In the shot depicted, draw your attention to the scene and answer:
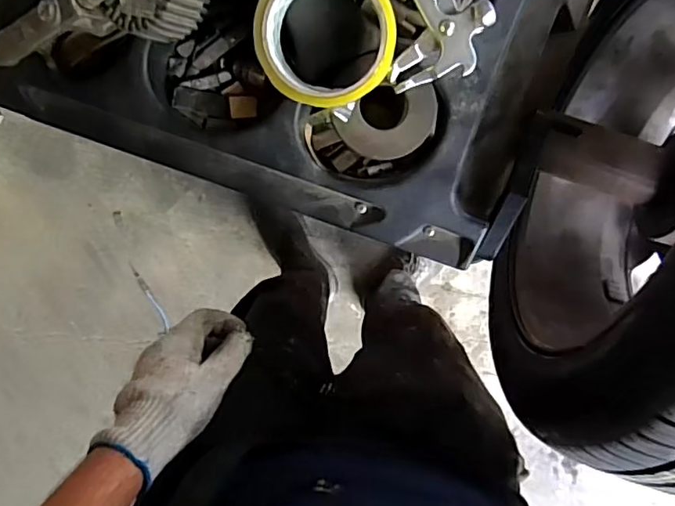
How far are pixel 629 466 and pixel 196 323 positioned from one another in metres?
0.378

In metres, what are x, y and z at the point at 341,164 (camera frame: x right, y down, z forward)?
(0.004, -0.075, 0.461)

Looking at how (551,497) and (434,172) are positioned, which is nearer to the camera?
(434,172)

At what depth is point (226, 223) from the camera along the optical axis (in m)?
1.304

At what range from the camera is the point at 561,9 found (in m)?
0.453

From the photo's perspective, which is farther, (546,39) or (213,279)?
(213,279)

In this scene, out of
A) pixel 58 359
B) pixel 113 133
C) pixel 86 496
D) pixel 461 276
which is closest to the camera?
pixel 86 496

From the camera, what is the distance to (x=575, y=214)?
78.0 centimetres

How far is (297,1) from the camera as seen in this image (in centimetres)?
38.9

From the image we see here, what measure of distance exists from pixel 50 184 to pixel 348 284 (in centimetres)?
74.4

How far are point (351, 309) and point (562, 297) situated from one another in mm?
627

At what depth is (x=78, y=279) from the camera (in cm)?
135.0

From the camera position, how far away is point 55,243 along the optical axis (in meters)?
1.340

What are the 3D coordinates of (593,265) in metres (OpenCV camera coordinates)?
(0.348, 0.017, 0.746)

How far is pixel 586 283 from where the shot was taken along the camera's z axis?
734 mm

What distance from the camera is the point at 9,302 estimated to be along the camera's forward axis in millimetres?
1367

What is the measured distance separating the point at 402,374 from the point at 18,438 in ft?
4.132

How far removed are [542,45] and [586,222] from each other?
0.387m

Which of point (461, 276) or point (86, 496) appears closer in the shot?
point (86, 496)

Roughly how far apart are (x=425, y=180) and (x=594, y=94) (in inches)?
17.75

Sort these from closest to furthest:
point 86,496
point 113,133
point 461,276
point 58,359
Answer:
1. point 86,496
2. point 113,133
3. point 461,276
4. point 58,359

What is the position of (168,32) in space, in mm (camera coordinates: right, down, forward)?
(-114, -149, 365)

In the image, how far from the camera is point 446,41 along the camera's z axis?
1.275ft
